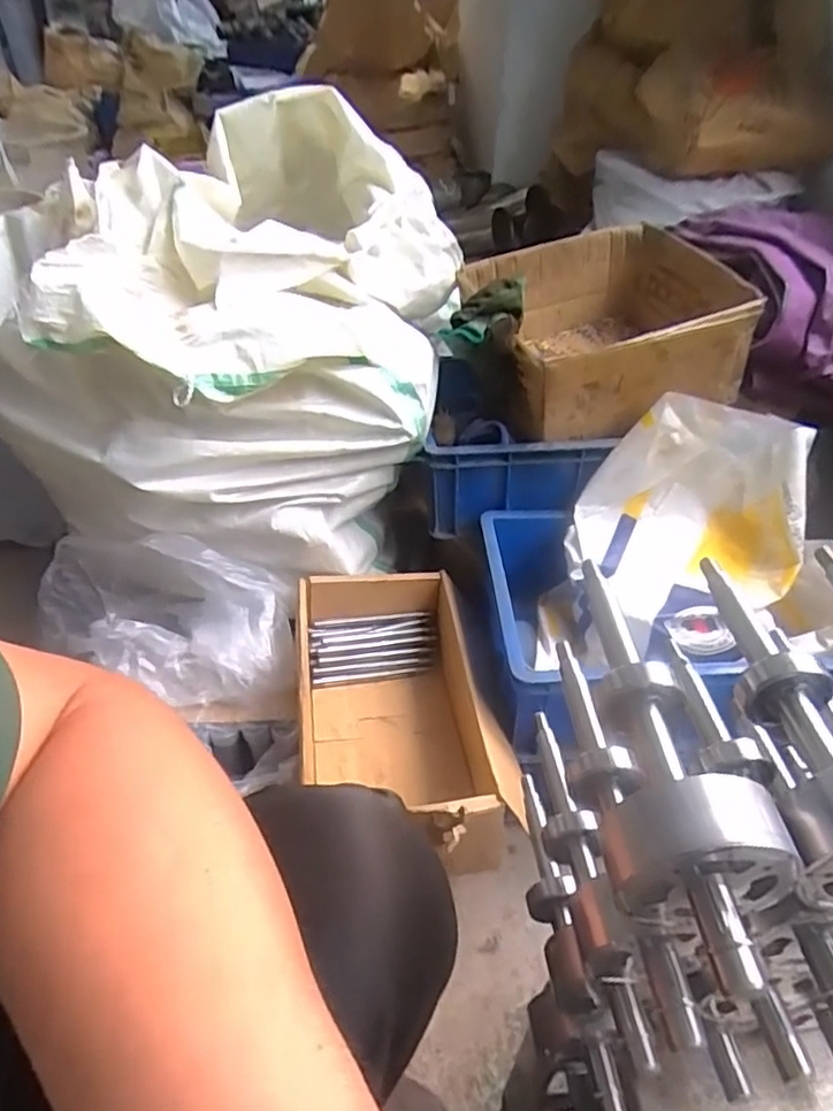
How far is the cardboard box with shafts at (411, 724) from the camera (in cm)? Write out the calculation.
Edges: (445, 574), (445, 866)
Actual span ~ 34.1 cm
Apparent span = 866 - 574 = 292 px
Focal length ~ 690 px
Distance from the camera = focal length * actual span / apparent span = 690 * 34.1 / 292 = 80.6 cm
